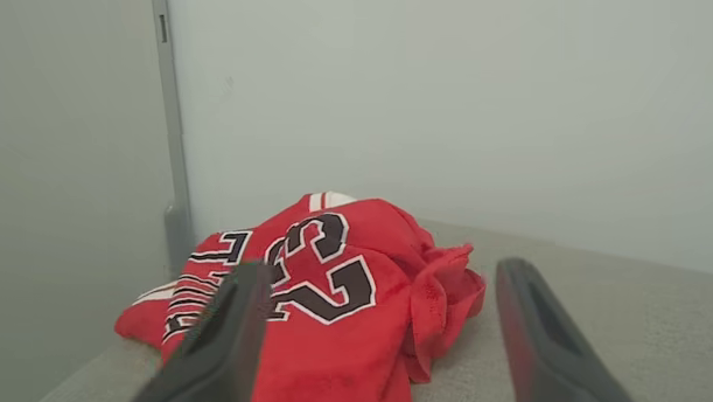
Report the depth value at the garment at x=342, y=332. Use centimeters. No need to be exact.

32 centimetres

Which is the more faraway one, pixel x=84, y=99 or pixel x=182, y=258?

Pixel x=182, y=258

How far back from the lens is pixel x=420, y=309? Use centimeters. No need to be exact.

33 centimetres

